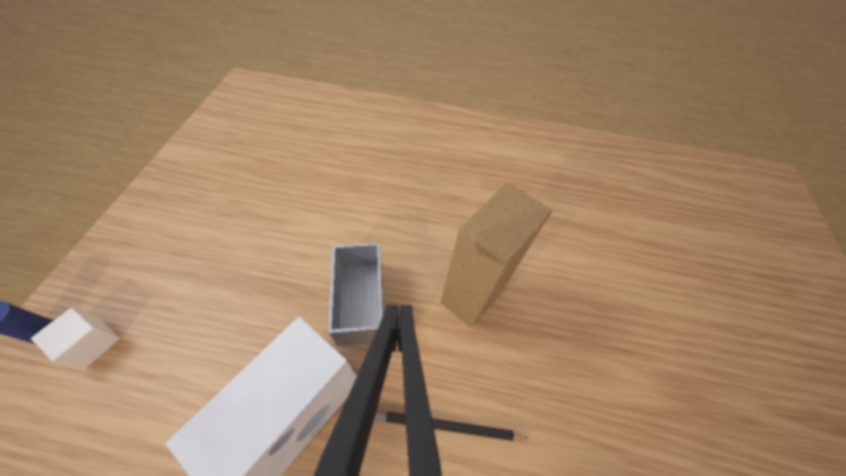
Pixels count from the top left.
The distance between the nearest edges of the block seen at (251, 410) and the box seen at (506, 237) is 12.0cm.
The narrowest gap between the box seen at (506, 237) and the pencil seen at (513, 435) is 9.3cm.
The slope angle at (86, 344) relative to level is 89 deg.
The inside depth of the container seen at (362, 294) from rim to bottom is 4.7cm.
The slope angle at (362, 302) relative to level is 0 deg.
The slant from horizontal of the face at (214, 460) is 0 deg.
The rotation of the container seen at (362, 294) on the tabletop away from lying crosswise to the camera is 84 deg.
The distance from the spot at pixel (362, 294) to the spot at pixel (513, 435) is 20.9cm.
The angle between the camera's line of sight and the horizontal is 58 deg.
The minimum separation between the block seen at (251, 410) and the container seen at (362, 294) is 1.0cm.
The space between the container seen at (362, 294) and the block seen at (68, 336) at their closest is 22.2cm.
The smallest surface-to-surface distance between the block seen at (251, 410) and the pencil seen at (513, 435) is 2.7cm.
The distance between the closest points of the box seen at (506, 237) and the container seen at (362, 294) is 6.5cm.
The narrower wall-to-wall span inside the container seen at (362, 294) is 4.6cm.
